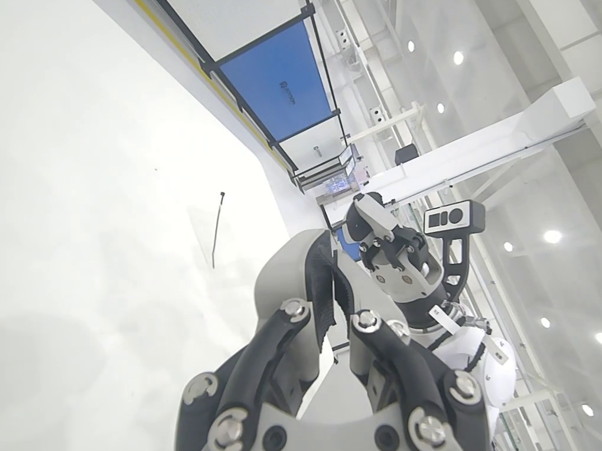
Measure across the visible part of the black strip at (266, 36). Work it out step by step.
Physical span ≈ 79.5 cm
Edges: (220, 66), (313, 7)
Span in pixels = √((313 - 220)² + (66 - 7)²) = 110 px
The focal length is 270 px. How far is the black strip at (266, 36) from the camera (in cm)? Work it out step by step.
Depth = focal length · physical span / span in pixels = 270 · 79.5 / 110 = 195.1 cm
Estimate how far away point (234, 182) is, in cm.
50.8
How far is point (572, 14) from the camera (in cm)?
226.1
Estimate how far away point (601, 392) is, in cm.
329.5
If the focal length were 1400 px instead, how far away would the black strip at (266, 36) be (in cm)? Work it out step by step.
Depth = focal length · physical span / span in pixels = 1400 · 79.5 / 110 = 1011.8 cm
